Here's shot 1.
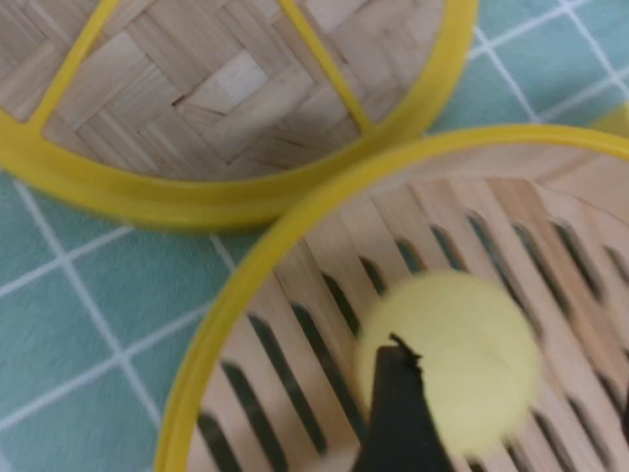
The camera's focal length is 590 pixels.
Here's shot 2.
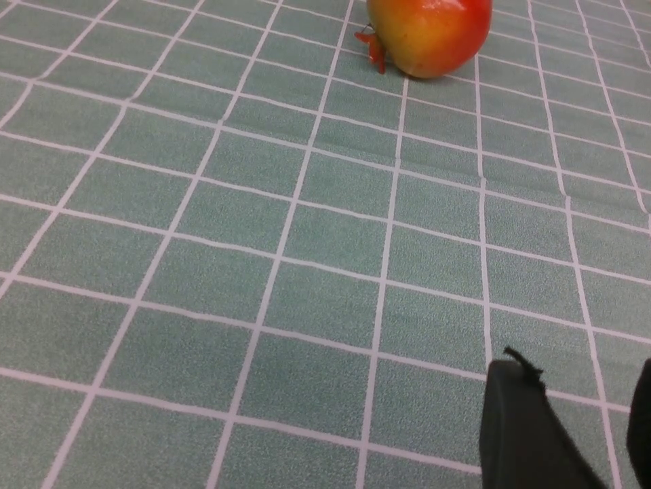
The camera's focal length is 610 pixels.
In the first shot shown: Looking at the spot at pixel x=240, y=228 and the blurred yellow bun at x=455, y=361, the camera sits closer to the blurred yellow bun at x=455, y=361.
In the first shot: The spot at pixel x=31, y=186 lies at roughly 8 inches from the camera.
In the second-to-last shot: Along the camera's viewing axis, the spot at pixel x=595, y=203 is 8 inches out.
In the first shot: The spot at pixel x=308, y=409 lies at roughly 6 inches from the camera.
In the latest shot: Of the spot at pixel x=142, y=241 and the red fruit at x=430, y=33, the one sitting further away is the red fruit at x=430, y=33.
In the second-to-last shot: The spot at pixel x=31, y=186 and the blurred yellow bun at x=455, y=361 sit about 6 inches from each other.
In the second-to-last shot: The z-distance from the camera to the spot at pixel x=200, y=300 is 8 inches.
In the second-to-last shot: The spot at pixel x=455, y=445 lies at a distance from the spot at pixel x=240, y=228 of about 4 inches.
